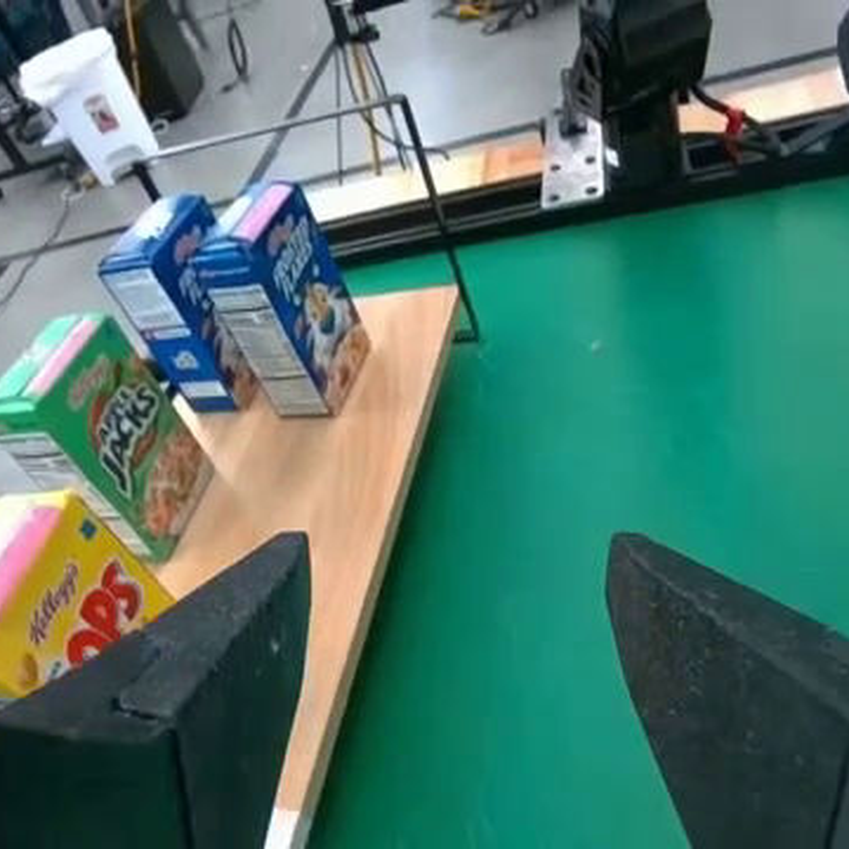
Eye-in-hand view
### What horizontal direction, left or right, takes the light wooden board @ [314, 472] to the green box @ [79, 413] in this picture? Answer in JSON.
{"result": "left"}

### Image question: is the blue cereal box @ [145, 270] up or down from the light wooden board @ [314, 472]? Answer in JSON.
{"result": "up"}

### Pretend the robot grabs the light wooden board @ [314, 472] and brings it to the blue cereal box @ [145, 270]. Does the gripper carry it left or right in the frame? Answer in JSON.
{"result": "left"}

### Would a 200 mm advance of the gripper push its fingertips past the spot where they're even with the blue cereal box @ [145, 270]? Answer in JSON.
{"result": false}

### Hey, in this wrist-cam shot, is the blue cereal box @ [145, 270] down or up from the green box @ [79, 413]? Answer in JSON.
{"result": "up"}

